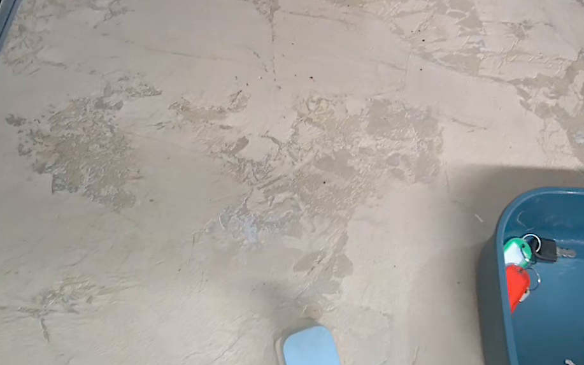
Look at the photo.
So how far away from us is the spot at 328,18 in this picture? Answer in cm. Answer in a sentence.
Its depth is about 45.9 cm.
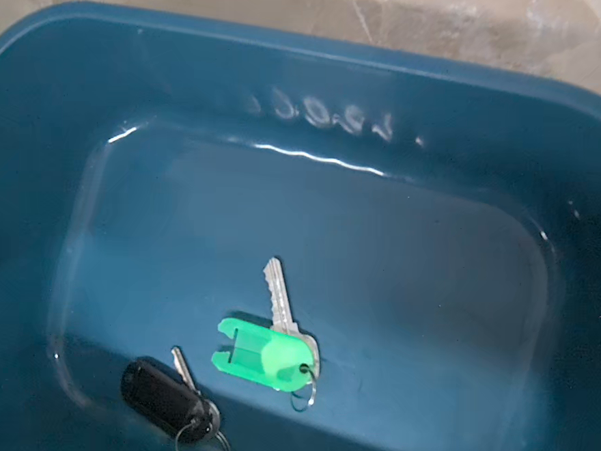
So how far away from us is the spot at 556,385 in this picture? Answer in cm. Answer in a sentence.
Its depth is about 17.1 cm.
